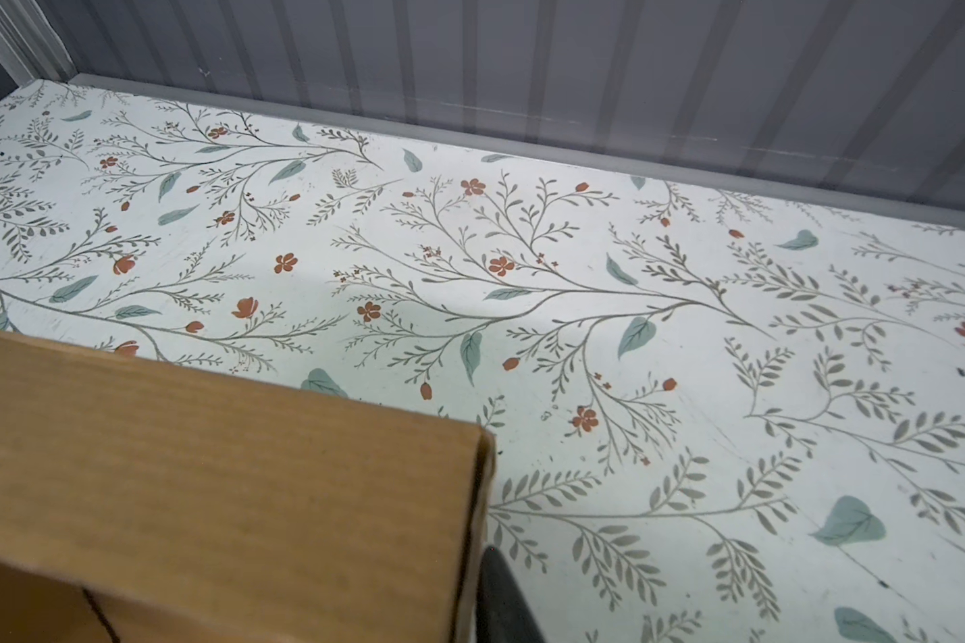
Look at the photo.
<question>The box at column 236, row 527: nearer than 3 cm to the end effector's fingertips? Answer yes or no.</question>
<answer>No</answer>
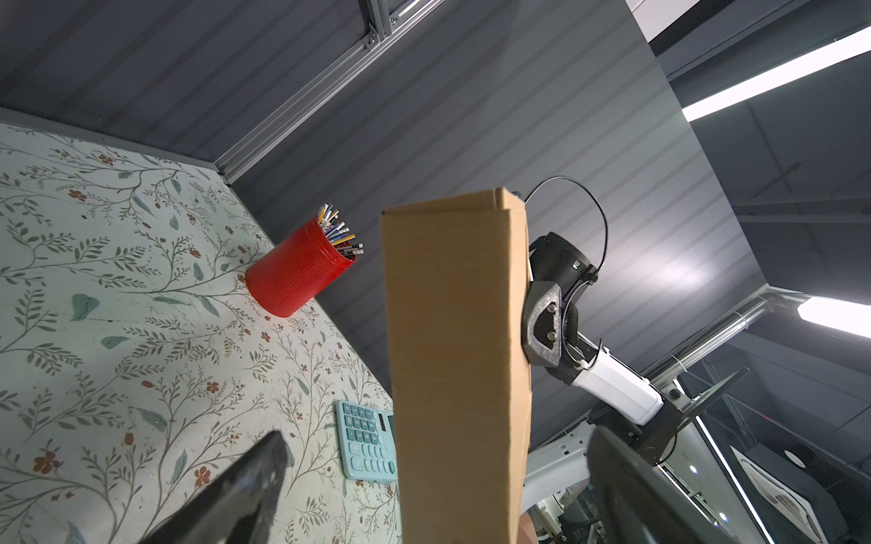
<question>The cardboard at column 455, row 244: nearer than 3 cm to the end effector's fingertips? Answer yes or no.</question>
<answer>No</answer>
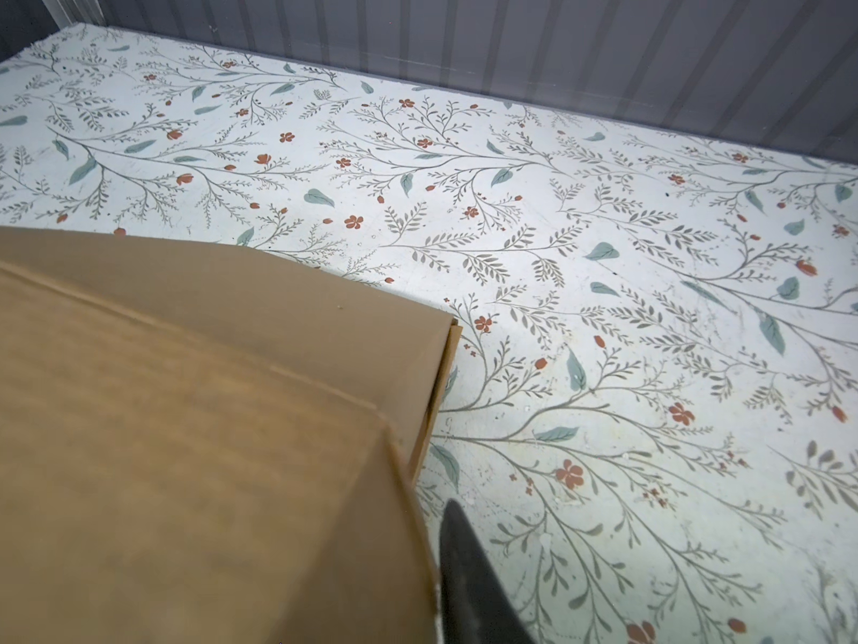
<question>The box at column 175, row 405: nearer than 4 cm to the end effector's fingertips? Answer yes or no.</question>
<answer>No</answer>
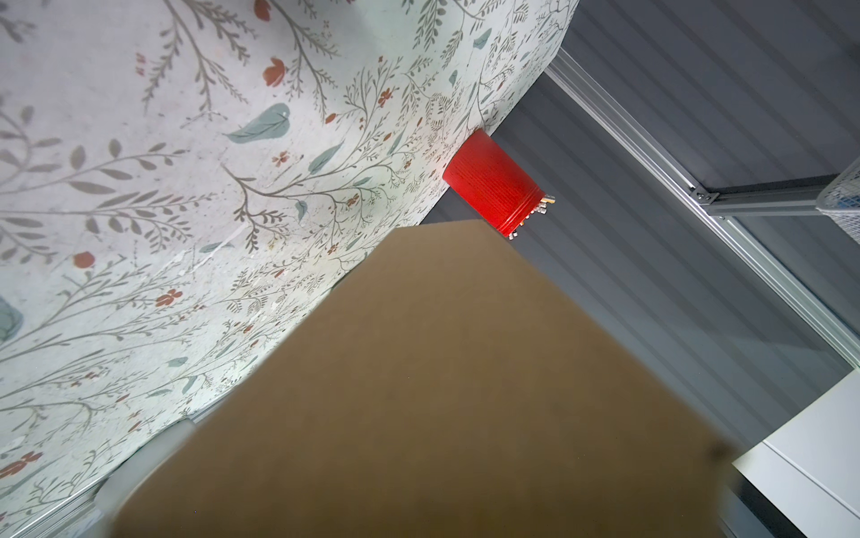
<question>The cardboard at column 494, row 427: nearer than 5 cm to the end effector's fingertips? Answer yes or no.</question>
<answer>Yes</answer>
